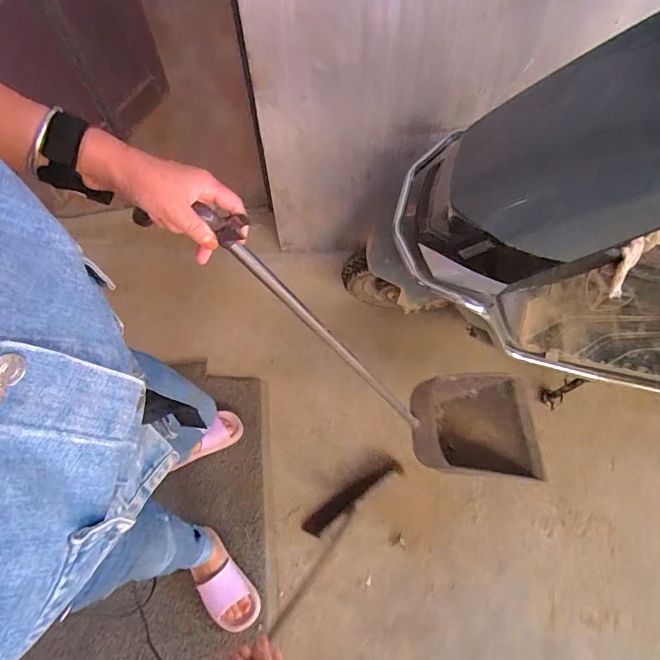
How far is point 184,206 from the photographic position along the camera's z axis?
42.8 centimetres

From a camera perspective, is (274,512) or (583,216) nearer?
(583,216)

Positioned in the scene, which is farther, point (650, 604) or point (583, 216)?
point (650, 604)

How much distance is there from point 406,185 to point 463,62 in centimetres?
35.4

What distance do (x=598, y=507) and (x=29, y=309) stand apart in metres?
1.34

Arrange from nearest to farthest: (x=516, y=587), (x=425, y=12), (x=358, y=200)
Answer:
(x=425, y=12) < (x=516, y=587) < (x=358, y=200)

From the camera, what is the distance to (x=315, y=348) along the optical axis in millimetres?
1295

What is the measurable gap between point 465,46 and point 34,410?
116.4cm

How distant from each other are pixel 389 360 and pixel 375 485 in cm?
43.3

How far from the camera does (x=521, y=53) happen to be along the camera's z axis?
100.3cm

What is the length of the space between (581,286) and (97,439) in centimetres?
111.3

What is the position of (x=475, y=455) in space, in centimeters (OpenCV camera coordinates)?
(33.3, 28.8, 97.8)

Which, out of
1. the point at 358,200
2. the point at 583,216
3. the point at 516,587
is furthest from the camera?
the point at 358,200

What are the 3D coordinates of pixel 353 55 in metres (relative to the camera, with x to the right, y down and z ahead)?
(0.056, -0.646, 1.003)

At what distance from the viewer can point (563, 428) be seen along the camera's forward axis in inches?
48.08

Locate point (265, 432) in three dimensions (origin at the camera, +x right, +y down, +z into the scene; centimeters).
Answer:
(-18.2, 29.0, 120.8)

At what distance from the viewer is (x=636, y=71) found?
2.065 feet

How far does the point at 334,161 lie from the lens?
120.5 centimetres

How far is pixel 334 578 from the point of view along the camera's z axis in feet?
3.38

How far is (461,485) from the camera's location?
111.8 centimetres

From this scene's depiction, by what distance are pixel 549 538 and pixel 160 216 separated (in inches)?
46.09

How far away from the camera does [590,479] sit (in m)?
1.16

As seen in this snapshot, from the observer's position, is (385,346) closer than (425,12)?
No
